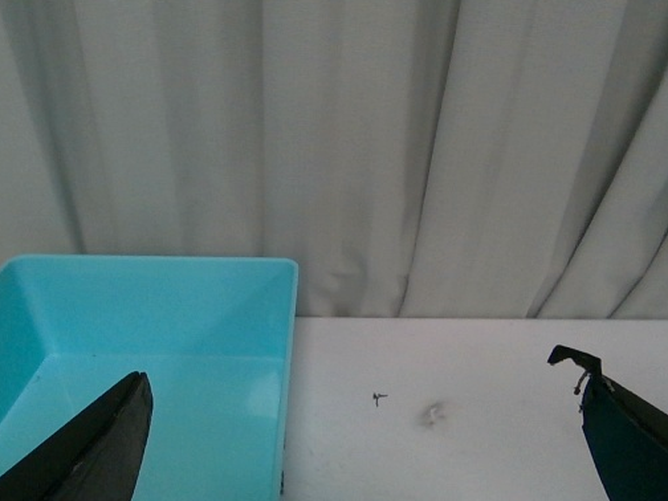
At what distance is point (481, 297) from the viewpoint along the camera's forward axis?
1.741 feet

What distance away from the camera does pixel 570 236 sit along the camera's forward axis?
19.39 inches

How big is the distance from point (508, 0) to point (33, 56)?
0.335 metres

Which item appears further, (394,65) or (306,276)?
(306,276)

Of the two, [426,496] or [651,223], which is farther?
[651,223]

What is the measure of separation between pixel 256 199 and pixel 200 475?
222 millimetres

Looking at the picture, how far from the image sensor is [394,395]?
451mm

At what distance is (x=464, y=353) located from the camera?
1.662 feet

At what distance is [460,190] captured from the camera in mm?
443

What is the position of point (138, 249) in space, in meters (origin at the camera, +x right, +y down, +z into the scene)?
(-0.176, 0.000, 0.469)

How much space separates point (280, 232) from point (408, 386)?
0.574ft

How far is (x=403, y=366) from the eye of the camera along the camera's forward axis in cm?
48.4

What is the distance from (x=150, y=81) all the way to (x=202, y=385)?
24.8cm

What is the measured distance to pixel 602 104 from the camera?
42.7 cm

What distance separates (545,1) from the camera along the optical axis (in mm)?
361

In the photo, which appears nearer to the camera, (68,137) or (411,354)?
(68,137)

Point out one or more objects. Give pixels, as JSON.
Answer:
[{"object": "teal bin", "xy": [218, 298]}]

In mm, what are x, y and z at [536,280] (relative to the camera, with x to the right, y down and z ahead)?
(194, 29, 517)
